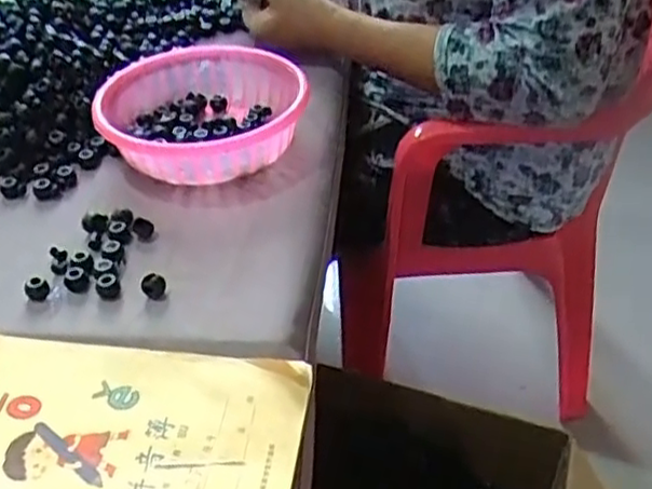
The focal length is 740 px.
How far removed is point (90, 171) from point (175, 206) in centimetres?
9.3

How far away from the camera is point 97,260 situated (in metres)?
0.514

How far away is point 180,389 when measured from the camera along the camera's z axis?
0.438 meters

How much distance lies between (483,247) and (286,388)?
0.460 m

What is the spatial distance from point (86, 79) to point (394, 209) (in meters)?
0.334

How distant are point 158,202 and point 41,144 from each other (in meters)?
0.129

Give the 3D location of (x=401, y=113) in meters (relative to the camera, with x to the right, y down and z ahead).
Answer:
(0.084, -0.146, 0.832)

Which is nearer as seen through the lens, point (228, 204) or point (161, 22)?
point (228, 204)

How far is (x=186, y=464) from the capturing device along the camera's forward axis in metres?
0.402

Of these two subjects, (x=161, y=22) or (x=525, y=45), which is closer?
(x=525, y=45)

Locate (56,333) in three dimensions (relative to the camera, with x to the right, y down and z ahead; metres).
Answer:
(-0.172, 0.057, 0.478)

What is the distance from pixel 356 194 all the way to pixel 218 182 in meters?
0.239

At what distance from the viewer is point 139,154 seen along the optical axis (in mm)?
568

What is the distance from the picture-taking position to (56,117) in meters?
0.636

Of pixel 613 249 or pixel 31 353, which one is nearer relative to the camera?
pixel 31 353

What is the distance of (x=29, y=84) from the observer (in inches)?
25.05

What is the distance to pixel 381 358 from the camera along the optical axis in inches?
37.82

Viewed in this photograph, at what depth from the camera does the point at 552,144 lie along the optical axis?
2.452 feet

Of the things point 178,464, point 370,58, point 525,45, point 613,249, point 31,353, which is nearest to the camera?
point 178,464

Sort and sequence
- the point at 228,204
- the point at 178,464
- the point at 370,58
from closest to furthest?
the point at 178,464 < the point at 228,204 < the point at 370,58

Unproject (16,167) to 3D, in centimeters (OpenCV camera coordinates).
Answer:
(-25.1, -6.2, 60.7)

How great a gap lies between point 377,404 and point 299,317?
0.421 metres

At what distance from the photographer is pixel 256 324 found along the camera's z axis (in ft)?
1.540
